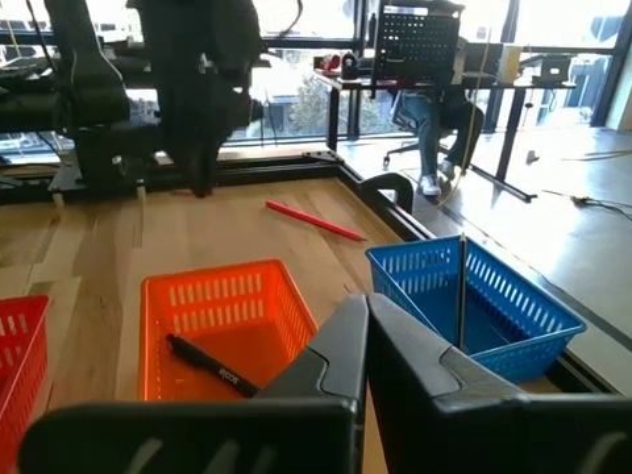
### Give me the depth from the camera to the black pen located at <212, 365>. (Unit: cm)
32.3 cm

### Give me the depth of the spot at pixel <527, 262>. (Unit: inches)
84.2 in

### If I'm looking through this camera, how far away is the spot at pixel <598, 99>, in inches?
179.8 in

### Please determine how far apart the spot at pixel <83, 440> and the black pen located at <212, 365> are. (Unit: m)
0.304 m

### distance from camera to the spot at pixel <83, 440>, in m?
0.035 m

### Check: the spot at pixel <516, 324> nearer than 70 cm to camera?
yes

